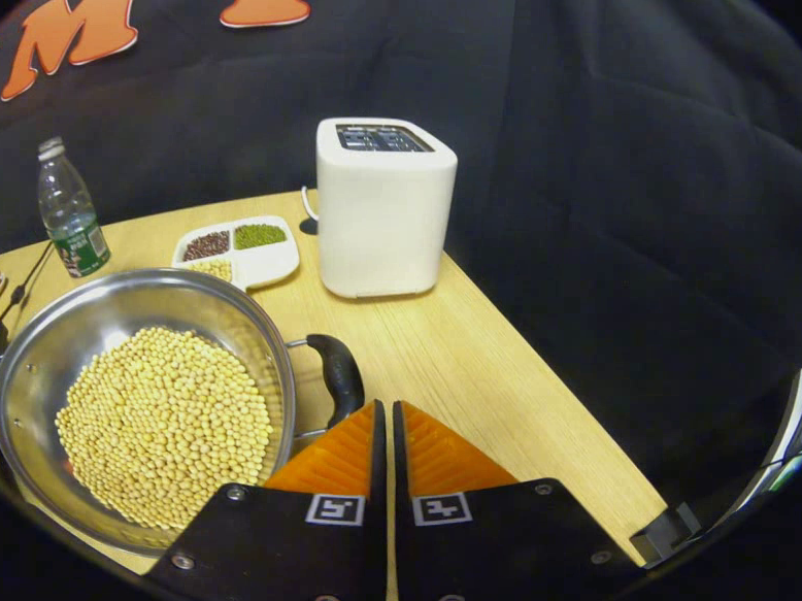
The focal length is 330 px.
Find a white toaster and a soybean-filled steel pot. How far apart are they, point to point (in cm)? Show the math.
White toaster: pixel (385, 161), depth ≈ 26.0 cm
Soybean-filled steel pot: pixel (173, 298), depth ≈ 25.2 cm
Gap across the image ≈ 23.1 cm
Depth gap = 26.0 - 25.2 = 0.8 cm
Distance = √(gap across the image² + depth gap²) = √(23.1² + 0.8²) = 23.1 cm
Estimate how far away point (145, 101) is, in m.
0.422
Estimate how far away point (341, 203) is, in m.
0.282
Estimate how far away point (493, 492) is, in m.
0.066
